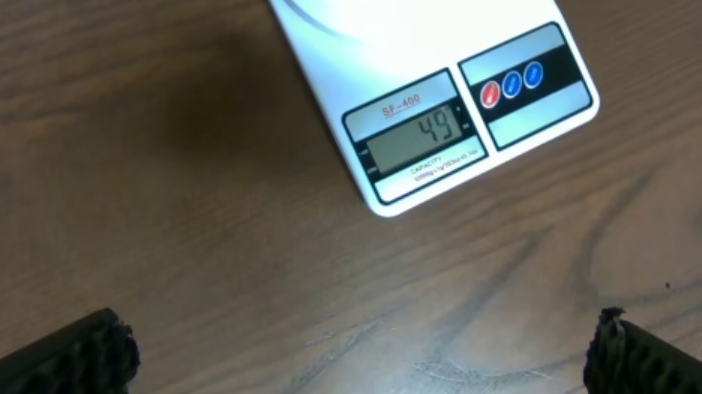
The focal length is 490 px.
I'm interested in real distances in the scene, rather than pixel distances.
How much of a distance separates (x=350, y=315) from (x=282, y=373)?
0.154 ft

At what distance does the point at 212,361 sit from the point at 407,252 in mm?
120

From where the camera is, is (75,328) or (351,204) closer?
(75,328)

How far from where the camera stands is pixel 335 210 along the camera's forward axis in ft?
0.913

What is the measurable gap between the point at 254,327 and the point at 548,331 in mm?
164

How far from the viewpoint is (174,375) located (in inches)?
10.37

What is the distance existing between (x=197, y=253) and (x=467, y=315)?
0.154m

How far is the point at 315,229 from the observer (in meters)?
0.276

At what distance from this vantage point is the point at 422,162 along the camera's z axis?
0.267 metres

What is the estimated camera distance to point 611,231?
0.285 metres

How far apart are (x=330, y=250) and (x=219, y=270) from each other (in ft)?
0.202

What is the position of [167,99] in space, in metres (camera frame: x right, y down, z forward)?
(-0.106, -0.056, 0.282)

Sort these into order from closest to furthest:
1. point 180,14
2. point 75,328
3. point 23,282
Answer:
point 75,328 < point 23,282 < point 180,14

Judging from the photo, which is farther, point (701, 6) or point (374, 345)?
point (701, 6)

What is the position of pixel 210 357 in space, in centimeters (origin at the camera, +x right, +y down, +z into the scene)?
(-7.4, 8.5, 26.5)

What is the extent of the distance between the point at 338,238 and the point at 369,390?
0.083 metres

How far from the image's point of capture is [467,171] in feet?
0.884

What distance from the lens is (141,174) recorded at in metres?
0.276

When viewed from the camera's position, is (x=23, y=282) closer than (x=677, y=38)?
Yes

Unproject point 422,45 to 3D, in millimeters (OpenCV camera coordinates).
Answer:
(40, -85, 268)

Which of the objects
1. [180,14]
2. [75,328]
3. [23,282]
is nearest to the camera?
[75,328]

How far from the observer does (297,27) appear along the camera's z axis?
10.50 inches

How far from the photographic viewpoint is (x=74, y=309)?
26.5 centimetres
